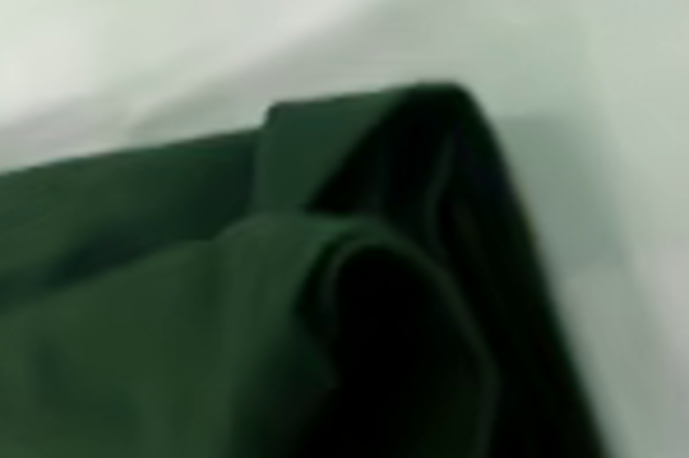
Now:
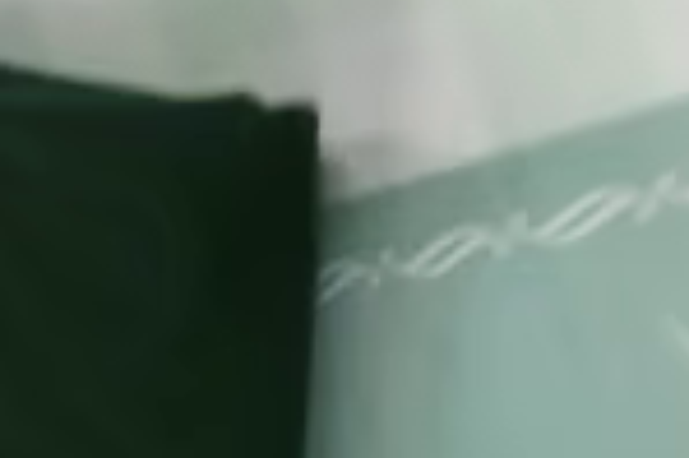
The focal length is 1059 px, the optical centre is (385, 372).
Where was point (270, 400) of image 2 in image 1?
out of view
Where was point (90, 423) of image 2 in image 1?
out of view
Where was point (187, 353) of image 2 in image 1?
out of view
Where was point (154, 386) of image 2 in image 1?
out of view
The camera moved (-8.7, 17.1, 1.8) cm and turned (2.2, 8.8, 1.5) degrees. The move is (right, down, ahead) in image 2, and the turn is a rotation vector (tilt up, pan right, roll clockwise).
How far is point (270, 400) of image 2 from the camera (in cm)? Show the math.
Match in image 1: out of view, so can't triangulate
Depth ≈ 29.3 cm
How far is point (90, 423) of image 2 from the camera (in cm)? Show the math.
Match in image 1: out of view, so can't triangulate
Depth ≈ 31.6 cm
